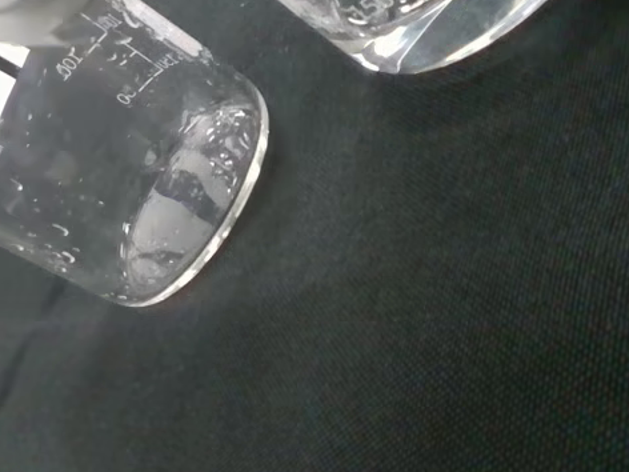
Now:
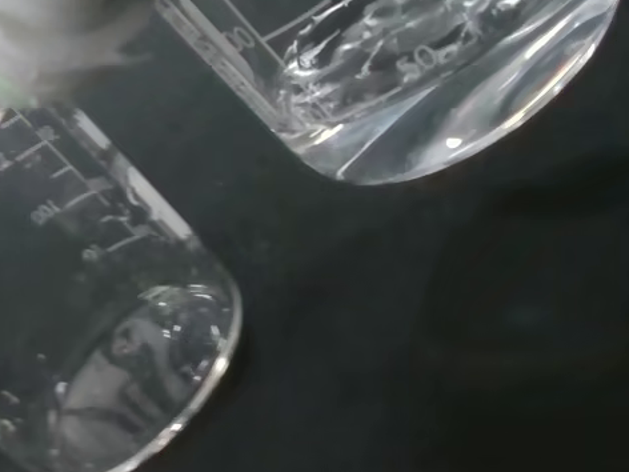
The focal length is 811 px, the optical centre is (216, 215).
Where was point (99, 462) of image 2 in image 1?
[162, 279]
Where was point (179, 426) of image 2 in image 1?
[224, 232]
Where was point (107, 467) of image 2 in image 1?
[169, 281]
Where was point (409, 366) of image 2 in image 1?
[420, 124]
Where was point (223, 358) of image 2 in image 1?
[255, 162]
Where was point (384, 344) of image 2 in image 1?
[397, 112]
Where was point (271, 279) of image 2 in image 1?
[297, 84]
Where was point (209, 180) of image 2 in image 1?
[240, 10]
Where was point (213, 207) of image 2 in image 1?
[245, 34]
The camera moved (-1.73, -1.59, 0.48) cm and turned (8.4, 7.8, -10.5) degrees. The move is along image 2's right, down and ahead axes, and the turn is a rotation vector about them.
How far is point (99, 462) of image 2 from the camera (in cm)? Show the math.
In image 1: (162, 279)
Lens distortion: small
With the camera's turn undone = (162, 279) rotated by (-8.4, -7.8, 10.5) degrees = (25, 381)
Parallax in y = 381 - 462 = -81 px
Pixels from centre = 381 - 215 = 166 px
Depth = (focal length · move down - pixels from centre · move ahead) / parallax = (811 · (-1.59) - 166 · 0.48) / (-81) = (-1289.49 - 79.68) / (-81) = -1369.17 / (-81) = 16.9 cm
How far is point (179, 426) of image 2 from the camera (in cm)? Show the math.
In image 1: (224, 232)
Lens distortion: small
With the camera's turn undone = (224, 232) rotated by (-8.4, -7.8, 10.5) degrees = (98, 343)
Parallax in y = 343 - 426 = -83 px
Pixels from centre = 343 - 215 = 128 px
Depth = (focal length · move down - pixels from centre · move ahead) / parallax = (811 · (-1.59) - 128 · 0.48) / (-83) = (-1289.49 - 61.44) / (-83) = -1350.93 / (-83) = 16.3 cm
